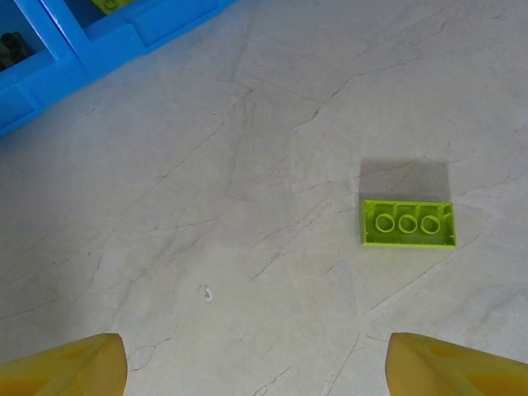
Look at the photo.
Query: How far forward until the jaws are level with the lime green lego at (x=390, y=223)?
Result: 6.6 in
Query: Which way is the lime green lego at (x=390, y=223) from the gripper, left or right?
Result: right
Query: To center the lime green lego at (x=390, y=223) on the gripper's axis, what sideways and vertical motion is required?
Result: right by 3.8 in and down by 2.1 in
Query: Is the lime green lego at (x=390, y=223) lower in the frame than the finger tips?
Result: no
